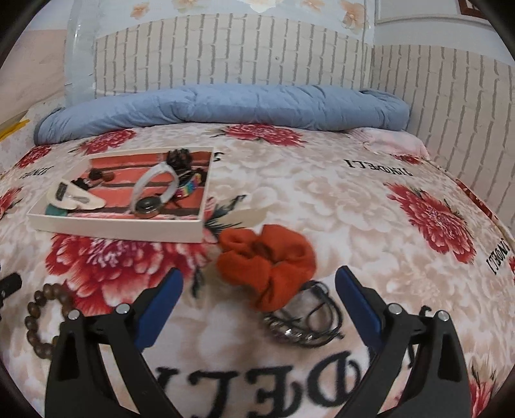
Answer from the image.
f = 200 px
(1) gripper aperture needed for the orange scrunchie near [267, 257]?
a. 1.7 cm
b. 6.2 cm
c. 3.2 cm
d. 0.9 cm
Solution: b
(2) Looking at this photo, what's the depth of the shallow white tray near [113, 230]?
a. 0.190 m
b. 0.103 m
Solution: a
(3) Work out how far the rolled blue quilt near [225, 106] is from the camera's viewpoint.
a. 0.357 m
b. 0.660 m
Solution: b
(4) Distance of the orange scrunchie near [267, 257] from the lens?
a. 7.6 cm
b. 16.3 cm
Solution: b
